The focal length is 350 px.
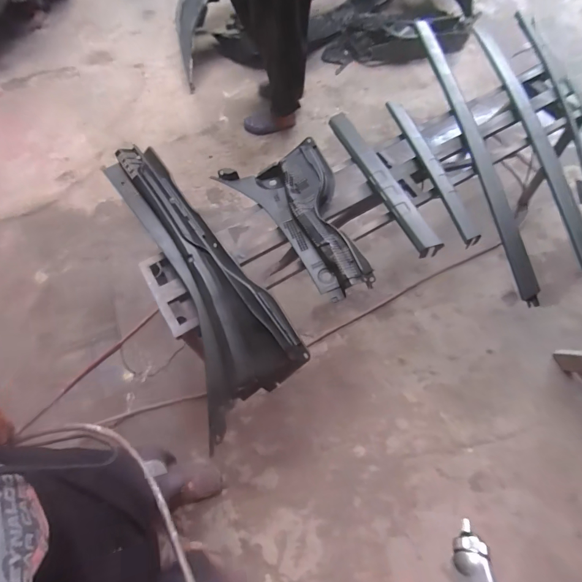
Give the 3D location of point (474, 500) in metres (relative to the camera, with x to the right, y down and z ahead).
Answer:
(0.627, 0.717, 1.180)

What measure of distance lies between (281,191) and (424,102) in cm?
134.5

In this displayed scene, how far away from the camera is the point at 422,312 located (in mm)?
1441

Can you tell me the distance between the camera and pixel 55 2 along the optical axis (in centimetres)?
174.0

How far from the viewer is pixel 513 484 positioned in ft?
3.934

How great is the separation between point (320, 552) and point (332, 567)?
0.054m

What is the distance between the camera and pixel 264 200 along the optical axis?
1.084 meters

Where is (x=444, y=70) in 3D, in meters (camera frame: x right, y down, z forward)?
(0.547, -0.788, 1.231)

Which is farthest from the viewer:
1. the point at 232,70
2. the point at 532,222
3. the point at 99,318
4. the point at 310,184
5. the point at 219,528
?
the point at 232,70

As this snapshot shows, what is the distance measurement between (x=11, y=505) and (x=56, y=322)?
1.379m

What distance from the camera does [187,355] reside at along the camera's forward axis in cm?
137.3

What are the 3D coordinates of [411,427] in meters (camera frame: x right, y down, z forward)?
(0.450, 0.509, 1.290)

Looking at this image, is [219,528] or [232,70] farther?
[232,70]

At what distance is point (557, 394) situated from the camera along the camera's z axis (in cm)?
131.0

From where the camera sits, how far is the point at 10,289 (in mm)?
1436

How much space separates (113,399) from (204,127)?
4.370 ft

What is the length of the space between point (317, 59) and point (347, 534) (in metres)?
2.190

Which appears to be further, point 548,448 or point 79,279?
point 79,279

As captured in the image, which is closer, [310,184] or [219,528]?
[310,184]

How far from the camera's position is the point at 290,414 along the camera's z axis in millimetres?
1315

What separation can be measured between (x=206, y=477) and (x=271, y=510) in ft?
0.838

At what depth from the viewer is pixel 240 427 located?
4.248 feet

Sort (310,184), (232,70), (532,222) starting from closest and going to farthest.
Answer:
(310,184)
(532,222)
(232,70)
